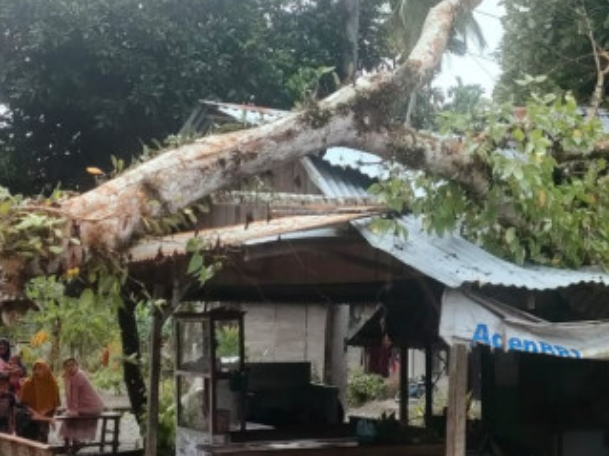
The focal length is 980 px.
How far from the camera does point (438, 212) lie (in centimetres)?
650

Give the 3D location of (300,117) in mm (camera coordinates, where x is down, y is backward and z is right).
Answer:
(-694, -6130, -17)

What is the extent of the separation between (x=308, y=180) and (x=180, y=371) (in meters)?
3.02

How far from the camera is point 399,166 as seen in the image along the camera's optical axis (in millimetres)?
6717

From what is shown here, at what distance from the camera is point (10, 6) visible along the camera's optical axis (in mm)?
13797

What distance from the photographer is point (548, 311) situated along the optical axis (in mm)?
8853

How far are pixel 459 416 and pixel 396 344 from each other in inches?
244

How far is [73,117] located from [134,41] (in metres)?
1.81

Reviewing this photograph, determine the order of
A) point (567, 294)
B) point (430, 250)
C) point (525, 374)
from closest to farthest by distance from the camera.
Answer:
point (430, 250) < point (567, 294) < point (525, 374)

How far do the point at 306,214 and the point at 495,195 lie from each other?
1.41 m

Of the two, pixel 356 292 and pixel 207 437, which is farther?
pixel 356 292

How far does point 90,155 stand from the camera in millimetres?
15445

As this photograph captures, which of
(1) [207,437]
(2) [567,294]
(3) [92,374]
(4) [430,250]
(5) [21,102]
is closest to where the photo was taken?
(4) [430,250]

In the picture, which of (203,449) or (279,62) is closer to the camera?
(203,449)

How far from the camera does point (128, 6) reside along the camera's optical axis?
14.0 metres

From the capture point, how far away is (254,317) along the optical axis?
1804 cm

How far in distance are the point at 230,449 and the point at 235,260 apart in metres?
2.11

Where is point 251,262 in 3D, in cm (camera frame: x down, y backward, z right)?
(26, -754, -40)

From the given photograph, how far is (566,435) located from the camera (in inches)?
404

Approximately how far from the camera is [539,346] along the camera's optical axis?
18.3ft

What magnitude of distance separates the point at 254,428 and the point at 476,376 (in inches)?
108

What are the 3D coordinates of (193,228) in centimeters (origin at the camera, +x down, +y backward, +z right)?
(0, -596, -66)
